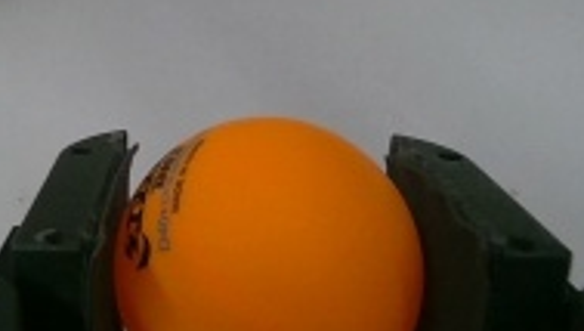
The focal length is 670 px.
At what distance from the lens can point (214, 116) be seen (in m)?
0.157

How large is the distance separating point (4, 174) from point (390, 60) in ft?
0.314

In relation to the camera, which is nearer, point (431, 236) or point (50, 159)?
point (431, 236)

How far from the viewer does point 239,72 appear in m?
0.164

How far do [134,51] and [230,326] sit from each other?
0.385ft

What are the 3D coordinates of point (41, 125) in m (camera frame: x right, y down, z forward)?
(-0.060, -0.010, 0.154)

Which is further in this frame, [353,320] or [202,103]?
[202,103]

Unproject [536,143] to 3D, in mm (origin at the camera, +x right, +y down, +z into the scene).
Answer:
(52, -5, 155)

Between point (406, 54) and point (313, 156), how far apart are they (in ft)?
0.342

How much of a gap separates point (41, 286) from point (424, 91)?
0.118 m

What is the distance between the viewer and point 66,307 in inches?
2.47

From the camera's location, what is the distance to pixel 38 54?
16.6cm

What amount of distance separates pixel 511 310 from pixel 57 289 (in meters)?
0.044

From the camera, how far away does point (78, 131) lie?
0.153 m

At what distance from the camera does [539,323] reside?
7.1 centimetres

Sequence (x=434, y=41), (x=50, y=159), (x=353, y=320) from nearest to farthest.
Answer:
1. (x=353, y=320)
2. (x=50, y=159)
3. (x=434, y=41)

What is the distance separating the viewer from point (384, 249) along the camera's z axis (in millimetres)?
70

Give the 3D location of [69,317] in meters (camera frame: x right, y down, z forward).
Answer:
(-0.021, 0.015, 0.063)

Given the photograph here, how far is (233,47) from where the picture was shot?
16.9 centimetres

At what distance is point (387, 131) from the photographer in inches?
6.15

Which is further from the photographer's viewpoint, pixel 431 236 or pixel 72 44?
pixel 72 44

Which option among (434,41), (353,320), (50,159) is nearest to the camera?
(353,320)

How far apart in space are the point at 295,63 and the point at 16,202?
74mm
